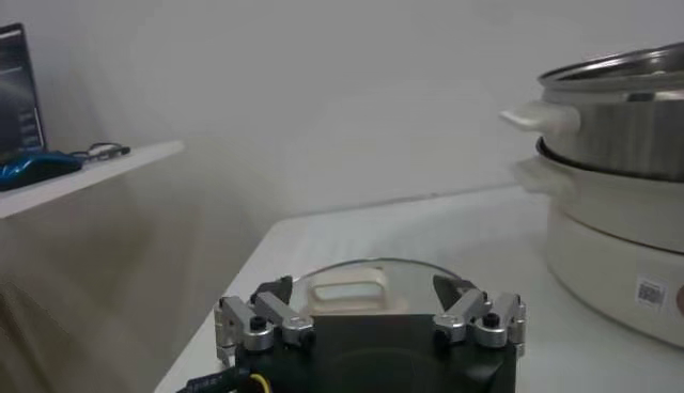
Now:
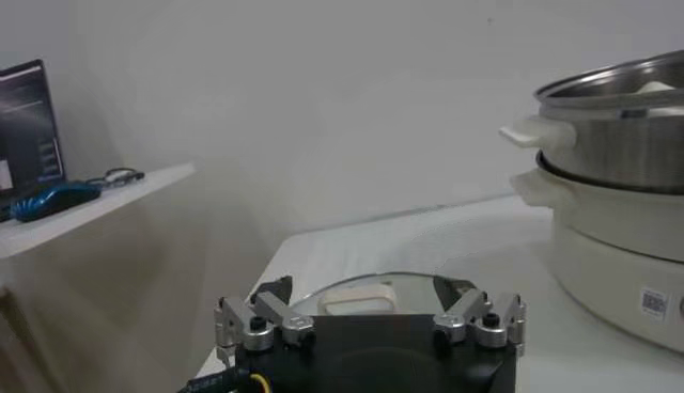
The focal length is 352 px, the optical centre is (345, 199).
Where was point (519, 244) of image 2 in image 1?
[513, 234]
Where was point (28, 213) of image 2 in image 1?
[2, 181]
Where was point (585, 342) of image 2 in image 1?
[576, 332]
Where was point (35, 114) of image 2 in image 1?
[15, 81]
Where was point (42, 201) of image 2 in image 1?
[17, 169]
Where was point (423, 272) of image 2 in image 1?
[416, 259]
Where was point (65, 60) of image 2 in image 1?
[48, 26]
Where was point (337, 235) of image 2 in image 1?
[328, 220]
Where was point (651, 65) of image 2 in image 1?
[659, 55]
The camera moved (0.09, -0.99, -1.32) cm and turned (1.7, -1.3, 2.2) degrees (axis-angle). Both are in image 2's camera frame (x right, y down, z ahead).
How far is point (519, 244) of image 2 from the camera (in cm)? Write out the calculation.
Same point in image 1: (513, 234)
Lens distortion: small
Corrected for the turn = (513, 234) rotated by (-1.7, 1.3, -2.2) degrees = (525, 238)
Shift in x = 525 - 519 = 6 px, too small to triangulate
Depth by eye ~ 51.2 cm
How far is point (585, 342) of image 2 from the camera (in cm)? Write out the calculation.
Same point in image 1: (576, 332)
Lens distortion: small
Corrected for the turn = (576, 332) rotated by (-1.7, 1.3, -2.2) degrees = (596, 337)
Shift in x = 596 - 585 = 11 px
Pixels from centre = 596 - 345 = 251 px
Depth = (focal length * move right - pixels from centre * move ahead) / shift = (352 * 0.09 - 251 * (-1.32)) / 11 = (31.68 - (-331.32)) / 11 = 363 / 11 = 33.0 cm
